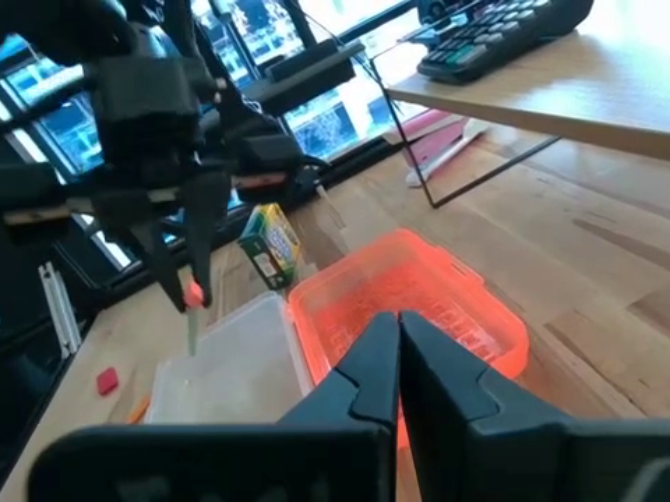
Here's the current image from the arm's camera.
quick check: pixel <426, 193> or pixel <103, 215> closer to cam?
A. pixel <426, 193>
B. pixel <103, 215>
B. pixel <103, 215>
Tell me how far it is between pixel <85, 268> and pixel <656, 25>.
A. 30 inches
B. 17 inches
A. 30 inches
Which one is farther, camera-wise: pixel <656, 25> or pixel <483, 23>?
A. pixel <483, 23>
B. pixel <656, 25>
A. pixel <483, 23>
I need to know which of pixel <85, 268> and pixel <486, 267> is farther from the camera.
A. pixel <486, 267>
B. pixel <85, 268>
B. pixel <85, 268>
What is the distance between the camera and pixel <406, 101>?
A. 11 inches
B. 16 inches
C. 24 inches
B. 16 inches
